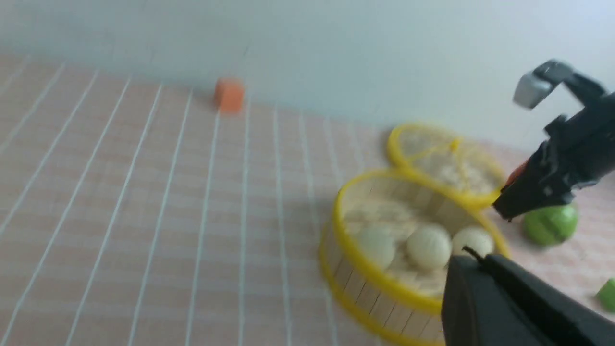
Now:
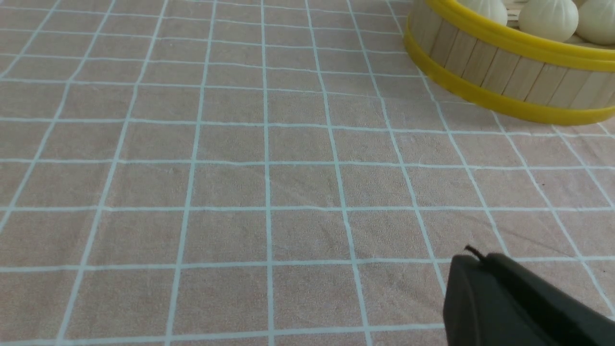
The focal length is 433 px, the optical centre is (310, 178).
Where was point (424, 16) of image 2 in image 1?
[331, 245]
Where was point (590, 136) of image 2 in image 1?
out of view
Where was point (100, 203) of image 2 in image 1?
out of view
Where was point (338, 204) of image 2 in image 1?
out of view
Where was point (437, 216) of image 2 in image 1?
out of view
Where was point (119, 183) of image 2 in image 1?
out of view
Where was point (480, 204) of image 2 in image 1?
out of view
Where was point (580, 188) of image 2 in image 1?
out of view
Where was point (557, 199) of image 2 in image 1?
out of view
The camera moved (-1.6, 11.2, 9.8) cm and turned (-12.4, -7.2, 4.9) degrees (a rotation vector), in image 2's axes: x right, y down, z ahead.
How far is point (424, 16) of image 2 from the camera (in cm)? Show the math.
Match in image 1: (331, 245)
Lens distortion: small
Without the rotation = (331, 245) rotated by (12.4, 7.2, -4.9) degrees = (388, 147)
Disparity in y = 147 - 16 = 131 px
Pixels from centre = 147 - 178 = -31 px
Depth = (focal length * move down - pixels from centre * move ahead) / disparity = (433 * 11.2 - (-31) * 9.8) / 131 = (4849.6 - (-303.8)) / 131 = 5153.4 / 131 = 39.3 cm
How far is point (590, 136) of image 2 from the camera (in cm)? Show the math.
Match in image 1: out of view, so can't triangulate
Estimated depth: about 38.2 cm
